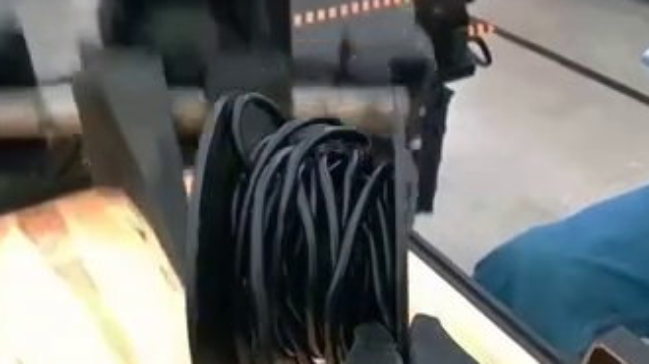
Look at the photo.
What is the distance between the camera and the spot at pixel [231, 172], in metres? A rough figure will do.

0.14 metres

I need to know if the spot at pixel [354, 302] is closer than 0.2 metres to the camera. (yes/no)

yes

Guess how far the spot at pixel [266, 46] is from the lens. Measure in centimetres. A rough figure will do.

24 centimetres

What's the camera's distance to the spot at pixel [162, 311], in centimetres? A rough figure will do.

48 centimetres

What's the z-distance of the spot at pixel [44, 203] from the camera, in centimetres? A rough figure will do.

60 centimetres

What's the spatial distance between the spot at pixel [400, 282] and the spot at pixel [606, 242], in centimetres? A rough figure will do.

71 centimetres

